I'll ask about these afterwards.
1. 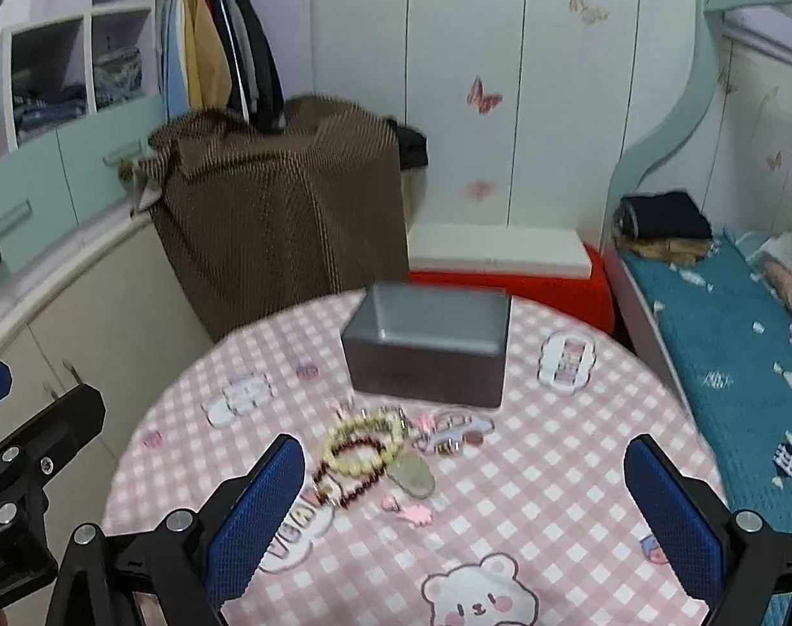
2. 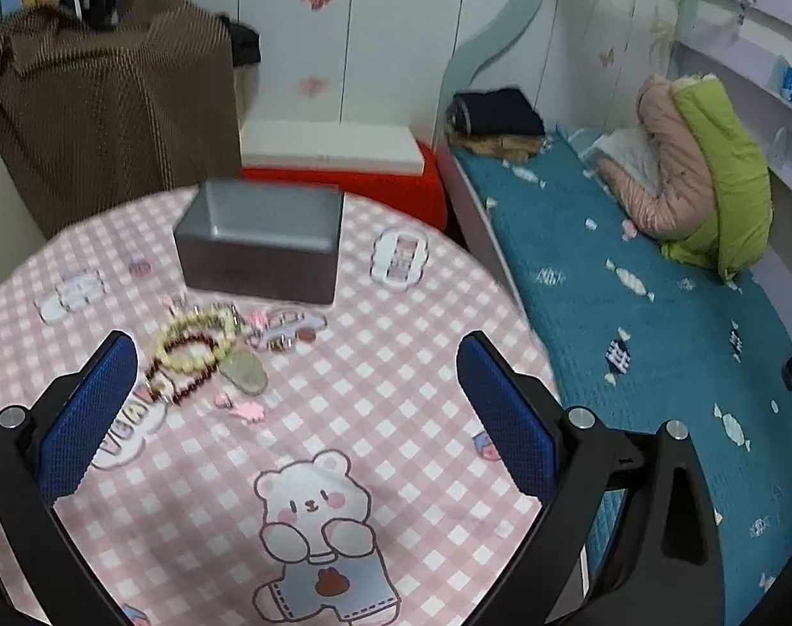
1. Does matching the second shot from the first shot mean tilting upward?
no
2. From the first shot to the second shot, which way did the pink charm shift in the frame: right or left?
left
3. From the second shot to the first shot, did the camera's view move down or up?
up
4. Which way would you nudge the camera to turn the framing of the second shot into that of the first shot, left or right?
left
